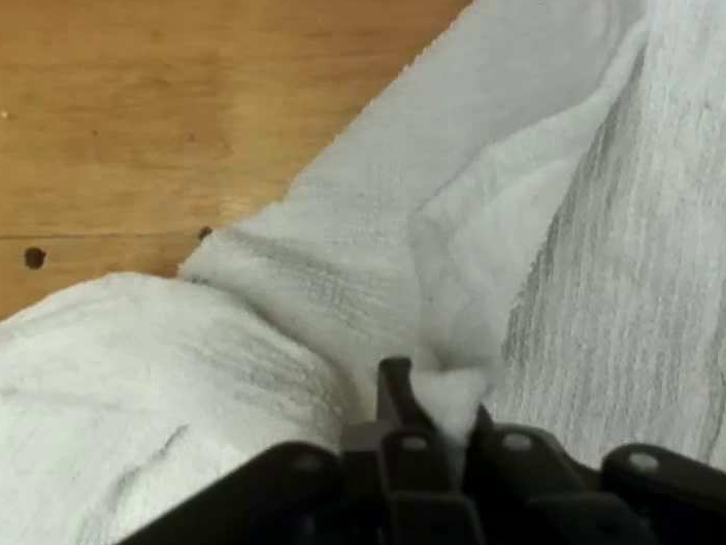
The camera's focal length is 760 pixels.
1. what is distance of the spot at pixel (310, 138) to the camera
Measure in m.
Around 0.295m.
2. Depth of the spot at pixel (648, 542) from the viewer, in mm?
Around 98mm.
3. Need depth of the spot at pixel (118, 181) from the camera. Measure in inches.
Around 12.1in.
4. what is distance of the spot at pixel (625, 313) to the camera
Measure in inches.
Around 10.7in.
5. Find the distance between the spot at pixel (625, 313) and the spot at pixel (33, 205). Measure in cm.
Around 23.7cm.
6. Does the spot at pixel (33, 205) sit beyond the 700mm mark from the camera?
No.
